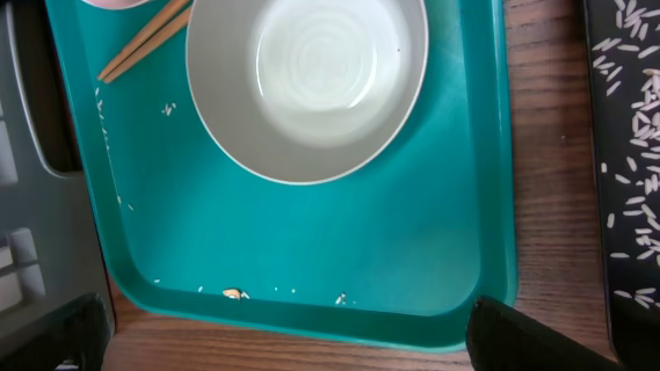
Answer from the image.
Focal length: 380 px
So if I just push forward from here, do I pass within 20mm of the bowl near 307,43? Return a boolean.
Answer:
False
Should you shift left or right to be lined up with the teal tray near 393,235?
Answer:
Right
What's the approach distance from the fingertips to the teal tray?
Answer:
Approximately 111mm
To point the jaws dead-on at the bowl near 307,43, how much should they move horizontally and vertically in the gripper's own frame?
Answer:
Right: 12mm; up: 52mm
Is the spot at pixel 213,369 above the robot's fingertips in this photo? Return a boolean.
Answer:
False
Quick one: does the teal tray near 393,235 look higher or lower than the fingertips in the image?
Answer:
Higher
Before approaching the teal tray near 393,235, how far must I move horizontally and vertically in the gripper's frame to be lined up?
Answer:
Right: 61mm; down: 49mm
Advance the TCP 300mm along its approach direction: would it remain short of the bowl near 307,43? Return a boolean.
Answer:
False
